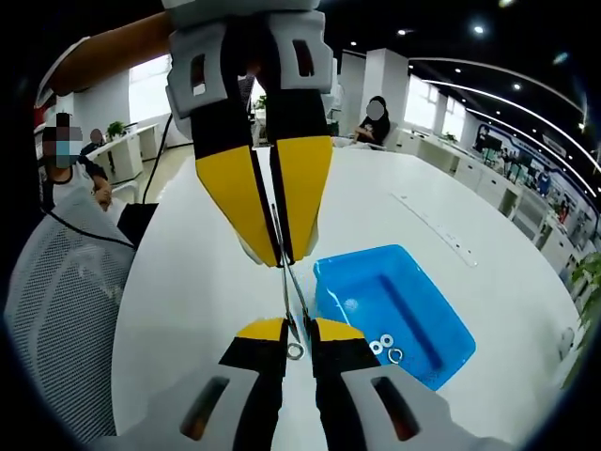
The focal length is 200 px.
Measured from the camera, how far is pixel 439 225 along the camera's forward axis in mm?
383

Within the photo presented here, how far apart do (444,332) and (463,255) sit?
236 mm

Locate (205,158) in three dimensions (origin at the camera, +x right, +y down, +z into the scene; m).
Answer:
(-0.034, -0.025, 0.061)

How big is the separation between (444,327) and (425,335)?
0.03 metres

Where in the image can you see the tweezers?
[286,297]

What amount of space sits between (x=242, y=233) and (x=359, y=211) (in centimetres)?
35.2

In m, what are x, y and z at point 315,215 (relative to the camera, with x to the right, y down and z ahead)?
(0.005, -0.005, 0.074)

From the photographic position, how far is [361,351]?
6.9 cm

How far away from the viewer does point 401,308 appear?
0.21 m

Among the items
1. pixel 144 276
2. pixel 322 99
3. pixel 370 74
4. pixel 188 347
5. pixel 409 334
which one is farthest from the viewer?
pixel 370 74

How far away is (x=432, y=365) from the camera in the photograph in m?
0.14

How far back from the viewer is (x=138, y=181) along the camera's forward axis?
2223mm

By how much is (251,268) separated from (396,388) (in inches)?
9.17

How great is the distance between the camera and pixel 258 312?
203mm

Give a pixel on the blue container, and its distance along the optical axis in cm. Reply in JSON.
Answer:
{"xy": [413, 300], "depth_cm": 20.3}

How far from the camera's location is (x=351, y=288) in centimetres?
23.5

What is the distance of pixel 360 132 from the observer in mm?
2147

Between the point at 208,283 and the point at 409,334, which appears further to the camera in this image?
the point at 208,283

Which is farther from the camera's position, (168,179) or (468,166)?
(168,179)
